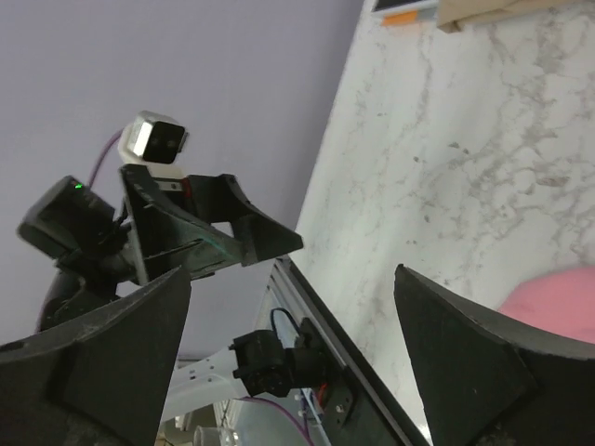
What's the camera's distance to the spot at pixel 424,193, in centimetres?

The spot at pixel 424,193 sits about 45.5 cm away.

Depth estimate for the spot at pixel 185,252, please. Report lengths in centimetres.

Estimated at 27.5 cm.

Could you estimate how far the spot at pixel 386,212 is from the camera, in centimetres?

Somewhere near 51.9 cm.

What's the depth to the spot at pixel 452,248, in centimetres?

Close to 40.3 cm.

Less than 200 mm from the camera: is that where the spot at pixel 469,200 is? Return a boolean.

false

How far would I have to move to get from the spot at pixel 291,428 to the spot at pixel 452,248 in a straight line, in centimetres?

Estimated: 47.1 cm.

